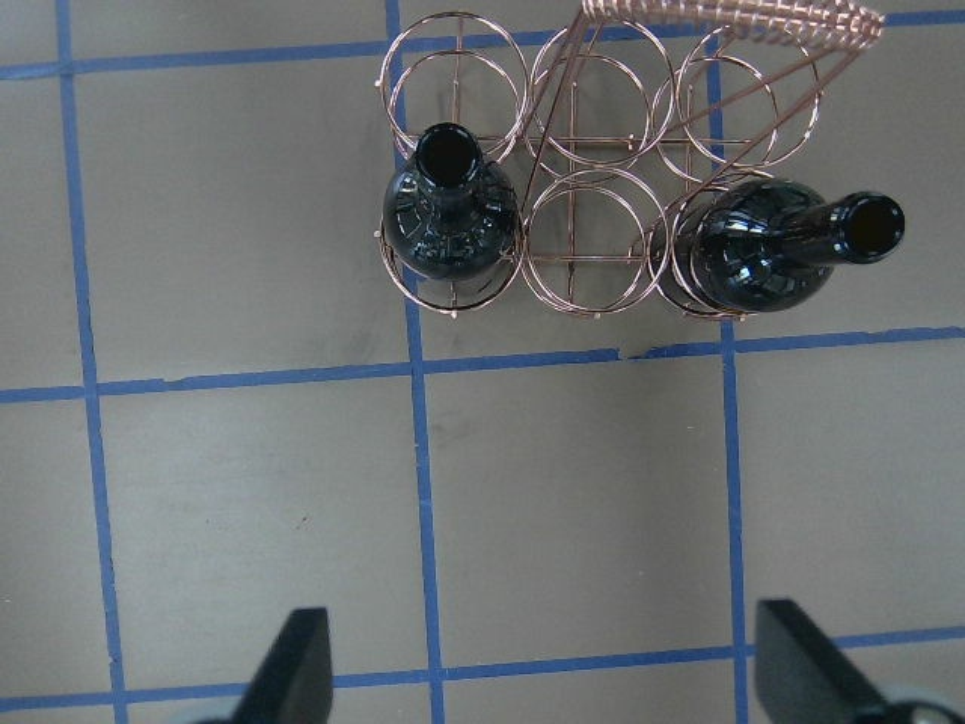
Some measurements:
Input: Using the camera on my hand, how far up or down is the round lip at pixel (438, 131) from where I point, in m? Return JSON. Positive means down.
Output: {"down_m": -0.137}
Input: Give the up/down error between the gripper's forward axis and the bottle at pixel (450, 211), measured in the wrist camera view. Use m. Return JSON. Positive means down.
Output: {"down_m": -0.112}
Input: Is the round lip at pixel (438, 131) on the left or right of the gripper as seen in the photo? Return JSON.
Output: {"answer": "left"}
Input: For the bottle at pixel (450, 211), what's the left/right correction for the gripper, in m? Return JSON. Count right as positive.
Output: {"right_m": -0.029}
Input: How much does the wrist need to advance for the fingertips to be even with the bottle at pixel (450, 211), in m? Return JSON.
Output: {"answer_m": 0.167}
